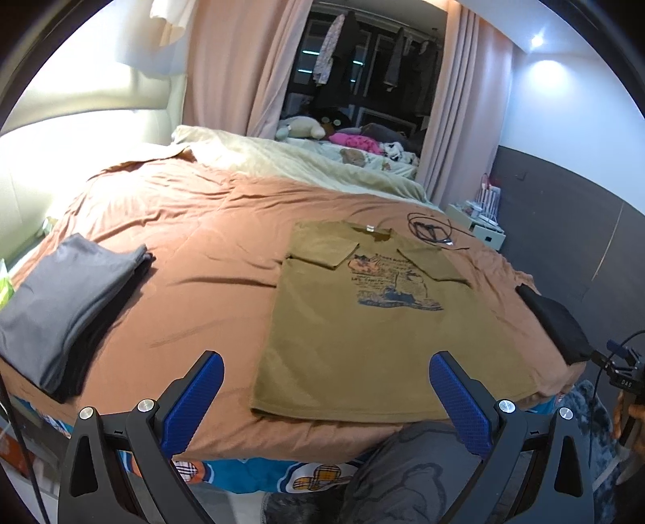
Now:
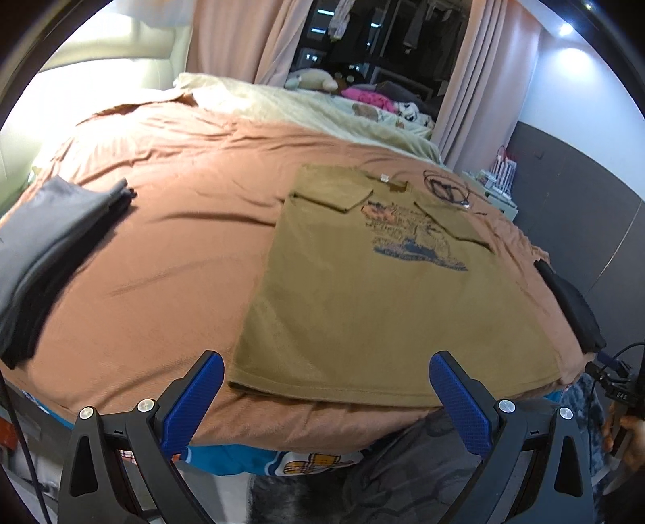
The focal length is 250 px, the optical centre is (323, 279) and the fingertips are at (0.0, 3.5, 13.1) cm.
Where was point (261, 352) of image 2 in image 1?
[272, 387]
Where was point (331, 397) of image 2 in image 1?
[324, 417]
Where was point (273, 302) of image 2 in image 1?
[279, 351]
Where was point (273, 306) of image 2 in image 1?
[279, 355]
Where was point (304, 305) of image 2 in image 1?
[302, 352]
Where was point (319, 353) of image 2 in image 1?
[314, 386]
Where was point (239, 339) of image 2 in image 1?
[255, 380]
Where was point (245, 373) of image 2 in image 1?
[262, 402]
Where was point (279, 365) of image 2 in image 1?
[285, 396]
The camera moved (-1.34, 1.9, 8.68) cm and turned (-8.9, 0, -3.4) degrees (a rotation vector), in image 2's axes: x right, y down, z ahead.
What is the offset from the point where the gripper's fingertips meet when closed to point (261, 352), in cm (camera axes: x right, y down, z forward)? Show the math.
Match in image 1: (272, 387)
Lens distortion: too large to triangulate
Estimated depth ≈ 20.2 cm
Right of the camera ≈ -5.4 cm
Down from the camera ≈ 6.2 cm
Offset = (right, down, depth) − fingertips = (-5.4, 6.2, 20.2) − (0.0, 3.5, 13.1) = (-5.4, 2.7, 7.1) cm
Is that point where the fingertips would close? no
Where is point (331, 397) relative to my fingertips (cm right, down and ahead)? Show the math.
Match in image 1: (324, 417)
Lens distortion: too large to triangulate
Estimated depth ≈ 18.9 cm
Right of the camera ≈ 0.6 cm
Down from the camera ≈ 9.6 cm
Offset = (right, down, depth) − fingertips = (0.6, 9.6, 18.9) − (0.0, 3.5, 13.1) = (0.6, 6.1, 5.8) cm
Is that point where the fingertips would close? no
